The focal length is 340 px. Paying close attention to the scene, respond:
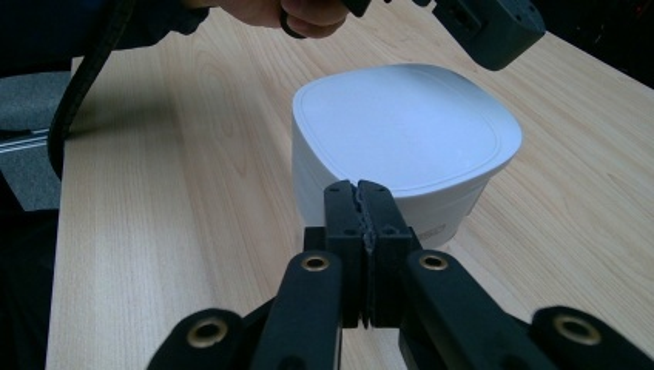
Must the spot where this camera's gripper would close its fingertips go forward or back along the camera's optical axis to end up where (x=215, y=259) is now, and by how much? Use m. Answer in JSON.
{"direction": "forward", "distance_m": 0.101}

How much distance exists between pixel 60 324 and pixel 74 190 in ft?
0.332

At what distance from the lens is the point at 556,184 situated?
11.04 inches

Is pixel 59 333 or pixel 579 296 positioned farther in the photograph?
pixel 579 296

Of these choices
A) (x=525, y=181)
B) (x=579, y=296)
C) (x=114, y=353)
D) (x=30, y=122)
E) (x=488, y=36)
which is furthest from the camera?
(x=30, y=122)

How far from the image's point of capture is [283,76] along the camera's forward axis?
14.11 inches

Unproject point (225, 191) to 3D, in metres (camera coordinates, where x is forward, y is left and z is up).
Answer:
(0.250, 0.075, -0.005)

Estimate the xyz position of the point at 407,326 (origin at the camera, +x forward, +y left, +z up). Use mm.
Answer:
(71, -17, -30)

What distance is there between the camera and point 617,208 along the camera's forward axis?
267 mm

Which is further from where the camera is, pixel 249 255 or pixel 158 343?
pixel 249 255

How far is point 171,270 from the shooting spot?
0.207 m

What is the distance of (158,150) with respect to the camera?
27.4 centimetres

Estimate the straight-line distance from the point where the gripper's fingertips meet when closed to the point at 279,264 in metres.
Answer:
0.119

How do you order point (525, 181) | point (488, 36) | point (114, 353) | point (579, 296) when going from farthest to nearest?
point (525, 181) > point (579, 296) > point (114, 353) > point (488, 36)

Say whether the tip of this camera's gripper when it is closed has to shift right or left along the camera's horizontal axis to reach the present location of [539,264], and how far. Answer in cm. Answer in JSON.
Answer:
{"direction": "right", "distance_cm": 13.7}

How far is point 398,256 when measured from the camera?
2.92 inches

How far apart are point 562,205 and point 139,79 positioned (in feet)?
1.318

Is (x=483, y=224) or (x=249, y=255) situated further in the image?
(x=483, y=224)

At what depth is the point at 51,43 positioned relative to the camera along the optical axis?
0.776 ft

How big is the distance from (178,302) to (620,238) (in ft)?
1.020

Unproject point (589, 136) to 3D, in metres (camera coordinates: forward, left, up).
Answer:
(0.327, -0.259, 0.047)

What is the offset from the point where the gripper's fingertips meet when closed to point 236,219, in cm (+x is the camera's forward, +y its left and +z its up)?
(12.3, 7.2, -1.8)

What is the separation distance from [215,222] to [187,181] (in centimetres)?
4.6

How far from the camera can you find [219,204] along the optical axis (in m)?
0.243

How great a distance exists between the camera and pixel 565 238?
0.244m

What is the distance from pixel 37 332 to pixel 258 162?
0.664ft

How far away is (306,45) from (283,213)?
0.251 metres
